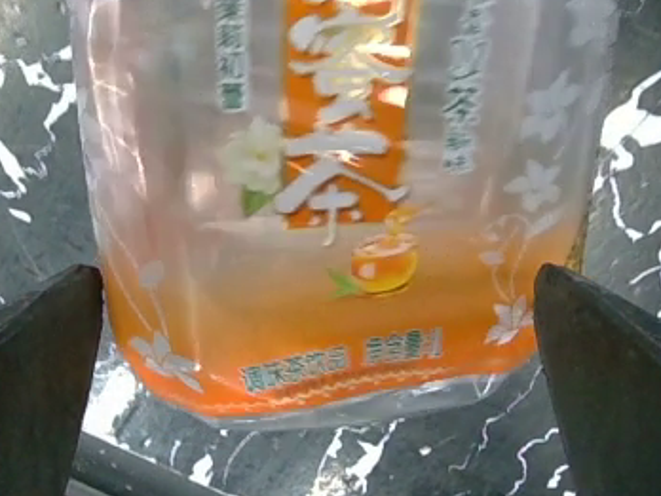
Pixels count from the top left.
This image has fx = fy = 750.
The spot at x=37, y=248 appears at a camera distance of 0.22 m.
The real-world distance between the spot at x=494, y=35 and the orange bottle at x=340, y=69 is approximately 0.03 m.
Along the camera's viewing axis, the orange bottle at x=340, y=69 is 0.12 m out.
